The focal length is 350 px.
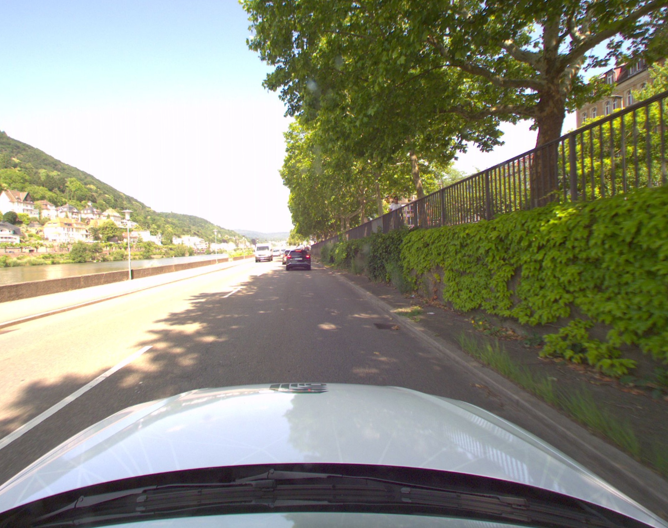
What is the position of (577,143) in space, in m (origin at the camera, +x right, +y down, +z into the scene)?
(2.96, -1.48, 4.65)

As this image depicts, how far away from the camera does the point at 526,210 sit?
17.4ft

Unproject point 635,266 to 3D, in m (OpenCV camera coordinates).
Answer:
(2.82, 0.02, 3.69)

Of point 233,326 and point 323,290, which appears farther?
point 323,290

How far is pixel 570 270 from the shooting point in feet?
14.7

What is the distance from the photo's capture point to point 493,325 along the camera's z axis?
6.06m

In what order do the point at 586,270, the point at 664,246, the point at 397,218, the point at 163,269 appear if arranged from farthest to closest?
the point at 163,269, the point at 397,218, the point at 586,270, the point at 664,246

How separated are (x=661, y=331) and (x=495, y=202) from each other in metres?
3.37

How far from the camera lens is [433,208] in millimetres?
9280

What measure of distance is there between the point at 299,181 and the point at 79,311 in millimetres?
29146

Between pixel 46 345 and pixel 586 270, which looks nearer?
pixel 586 270

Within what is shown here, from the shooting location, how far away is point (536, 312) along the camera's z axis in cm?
513

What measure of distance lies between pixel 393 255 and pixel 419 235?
2.31 meters

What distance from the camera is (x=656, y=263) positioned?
3475 millimetres

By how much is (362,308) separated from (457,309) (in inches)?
90.6

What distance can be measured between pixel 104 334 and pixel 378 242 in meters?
8.65

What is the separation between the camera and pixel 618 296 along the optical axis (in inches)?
152

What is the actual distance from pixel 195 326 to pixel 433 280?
5.74 m

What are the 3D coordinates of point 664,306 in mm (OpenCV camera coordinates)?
(2750, 343, 3317)

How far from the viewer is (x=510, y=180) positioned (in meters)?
6.03

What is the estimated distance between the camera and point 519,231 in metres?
5.16

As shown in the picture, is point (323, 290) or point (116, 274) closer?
point (323, 290)

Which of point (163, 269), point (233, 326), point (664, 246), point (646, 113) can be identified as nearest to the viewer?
point (664, 246)
